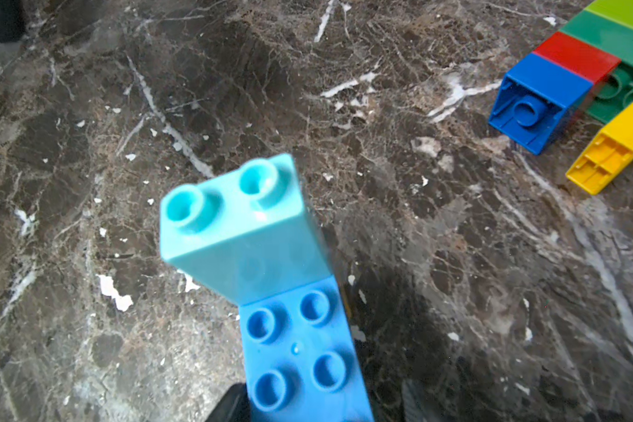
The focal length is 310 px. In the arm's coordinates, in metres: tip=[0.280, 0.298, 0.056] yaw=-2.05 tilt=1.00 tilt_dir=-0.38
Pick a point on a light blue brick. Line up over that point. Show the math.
Light blue brick: at (236, 231)
Going straight down, the gripper lands at: (321, 397)
Offset right in the image: about -0.009 m
Offset up in the image: about 0.027 m
Image right, in the arm's axes = (cos(yaw), sin(yaw)) = (cos(-2.05), sin(-2.05)) = (-0.461, -0.887)
Image up, in the arm's axes = (-sin(yaw), cos(yaw)) = (0.887, -0.461)
Move = offset right * image right + offset up * image up = -0.009 * (-0.461, -0.887) + 0.027 * (0.887, -0.461) = (0.028, -0.004) m
Target = tip + move = (0.280, 0.298) + (0.028, -0.004) = (0.308, 0.294) m
Length of the move = sqrt(0.028^2 + (-0.004)^2) = 0.028 m
Already lined up (within 0.02 m)? 0.028 >= 0.02, so no
